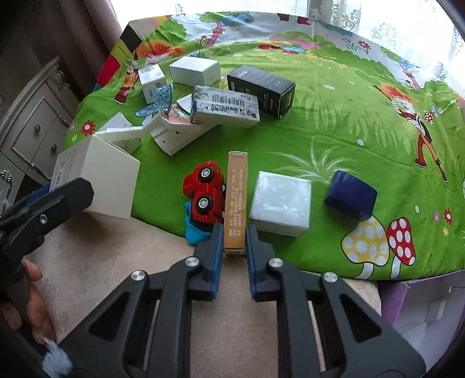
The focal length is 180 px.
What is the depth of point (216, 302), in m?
0.086
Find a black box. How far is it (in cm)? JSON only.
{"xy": [261, 90], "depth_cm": 18.9}
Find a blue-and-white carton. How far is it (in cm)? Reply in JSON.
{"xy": [225, 106], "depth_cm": 17.0}
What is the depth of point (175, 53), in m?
0.335
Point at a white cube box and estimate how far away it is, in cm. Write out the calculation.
Location: (280, 203)
Opposite edges: (252, 199), (310, 209)
Apparent span = √((310 - 252)² + (209 - 199)²) = 59 px
Actual span ≈ 4.3 cm
Distance = focal length × actual span / apparent span = 180 × 4.3 / 59 = 13.1 cm
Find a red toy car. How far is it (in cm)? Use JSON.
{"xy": [205, 192], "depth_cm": 13.4}
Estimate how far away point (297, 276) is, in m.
0.067
